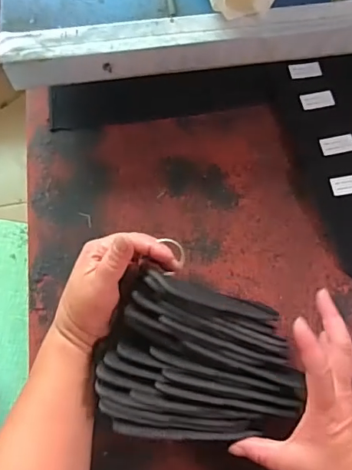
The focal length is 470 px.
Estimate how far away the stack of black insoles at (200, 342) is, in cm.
41.8
